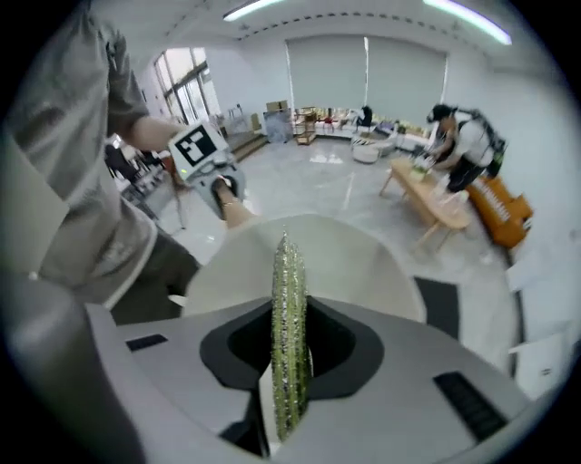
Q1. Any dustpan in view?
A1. nope

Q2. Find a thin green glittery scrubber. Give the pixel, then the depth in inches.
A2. (289, 317), 2.8 inches

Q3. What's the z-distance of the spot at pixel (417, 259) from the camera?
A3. approximately 41.3 inches

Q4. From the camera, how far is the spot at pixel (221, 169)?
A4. approximately 9.3 inches

